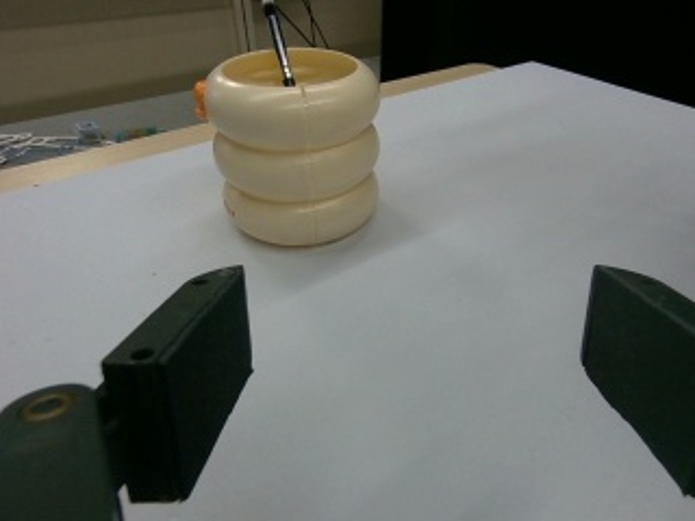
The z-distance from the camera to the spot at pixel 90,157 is 46.1 centimetres.
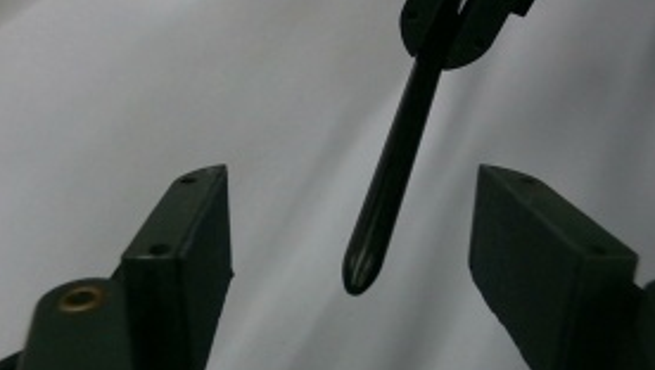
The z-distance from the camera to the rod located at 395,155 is 12.3 centimetres.
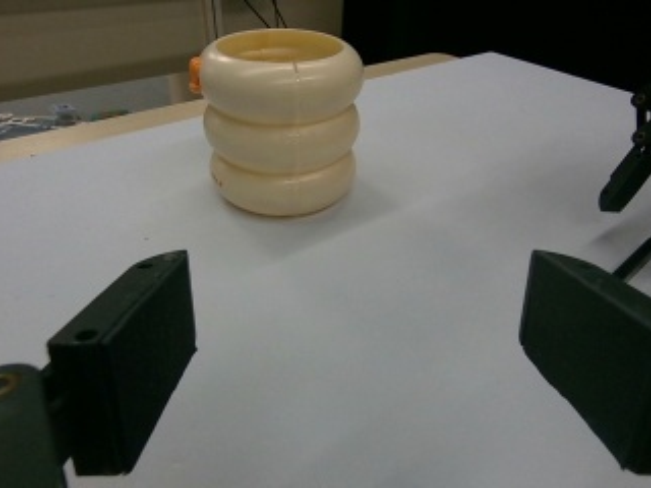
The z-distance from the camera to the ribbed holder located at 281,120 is 24.8 centimetres.
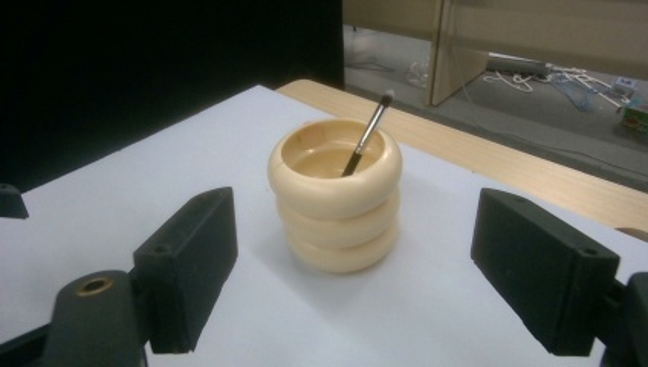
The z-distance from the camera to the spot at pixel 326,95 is 57.8 centimetres.
